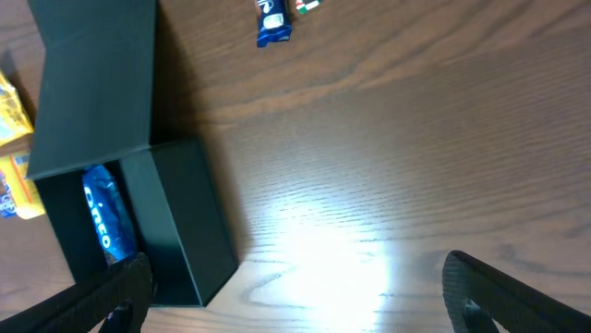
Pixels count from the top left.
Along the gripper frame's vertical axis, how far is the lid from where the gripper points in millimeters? up: 68
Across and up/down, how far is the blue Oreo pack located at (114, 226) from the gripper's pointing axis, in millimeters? left: 242, down: 169
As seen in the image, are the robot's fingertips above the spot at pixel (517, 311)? Yep.
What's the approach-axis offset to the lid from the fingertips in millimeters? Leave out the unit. 337
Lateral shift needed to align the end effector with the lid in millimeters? left: 249
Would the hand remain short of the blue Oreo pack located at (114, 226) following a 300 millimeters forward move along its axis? Nope.
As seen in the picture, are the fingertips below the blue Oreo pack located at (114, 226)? Yep.
